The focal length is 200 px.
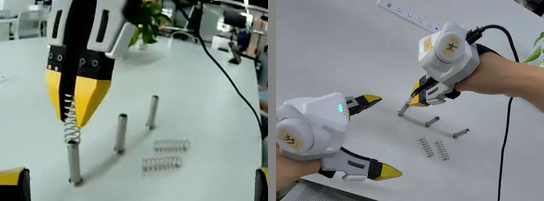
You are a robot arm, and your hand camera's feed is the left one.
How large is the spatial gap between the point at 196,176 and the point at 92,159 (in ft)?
0.462

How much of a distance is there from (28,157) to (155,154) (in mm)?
179

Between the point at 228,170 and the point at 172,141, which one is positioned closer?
the point at 228,170

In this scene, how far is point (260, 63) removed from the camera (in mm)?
2877

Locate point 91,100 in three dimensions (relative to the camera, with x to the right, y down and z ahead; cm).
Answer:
(-3.4, 0.0, 15.4)

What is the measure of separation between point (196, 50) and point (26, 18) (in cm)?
261.4

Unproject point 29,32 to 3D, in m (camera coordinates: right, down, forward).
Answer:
(-1.683, -1.067, 2.691)

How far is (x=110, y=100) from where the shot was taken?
422 mm

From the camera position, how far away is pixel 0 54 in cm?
64.2

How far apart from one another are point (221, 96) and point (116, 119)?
352 mm

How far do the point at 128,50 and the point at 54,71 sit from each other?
844 mm

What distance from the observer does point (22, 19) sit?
2493mm

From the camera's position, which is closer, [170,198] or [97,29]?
[97,29]

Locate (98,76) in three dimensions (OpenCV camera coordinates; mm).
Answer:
(-27, -18, 147)

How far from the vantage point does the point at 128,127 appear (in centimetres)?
33.7

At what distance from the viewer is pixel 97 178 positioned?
0.221 metres

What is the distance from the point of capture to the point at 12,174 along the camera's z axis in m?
0.088

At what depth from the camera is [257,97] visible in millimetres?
591

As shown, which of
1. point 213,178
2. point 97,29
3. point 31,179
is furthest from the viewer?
point 213,178

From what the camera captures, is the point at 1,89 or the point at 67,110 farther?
the point at 1,89

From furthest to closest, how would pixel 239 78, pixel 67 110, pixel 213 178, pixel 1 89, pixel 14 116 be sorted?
pixel 239 78
pixel 1 89
pixel 14 116
pixel 213 178
pixel 67 110

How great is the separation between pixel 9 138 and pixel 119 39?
0.231m

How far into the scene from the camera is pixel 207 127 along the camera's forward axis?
1.196 feet
